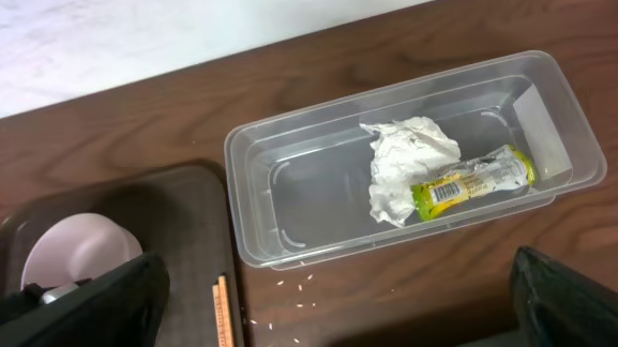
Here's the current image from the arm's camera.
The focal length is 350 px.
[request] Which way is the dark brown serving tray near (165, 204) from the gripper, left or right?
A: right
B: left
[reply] B: left
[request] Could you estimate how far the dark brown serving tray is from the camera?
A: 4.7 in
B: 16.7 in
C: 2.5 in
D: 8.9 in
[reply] B: 16.7 in
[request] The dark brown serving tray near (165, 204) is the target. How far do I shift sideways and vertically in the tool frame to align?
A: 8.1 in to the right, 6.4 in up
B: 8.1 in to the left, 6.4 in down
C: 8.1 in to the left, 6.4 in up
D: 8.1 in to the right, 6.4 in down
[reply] B: 8.1 in to the left, 6.4 in down
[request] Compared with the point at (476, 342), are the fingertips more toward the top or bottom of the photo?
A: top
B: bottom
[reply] A: top
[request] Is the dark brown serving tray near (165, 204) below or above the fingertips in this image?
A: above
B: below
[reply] A: above
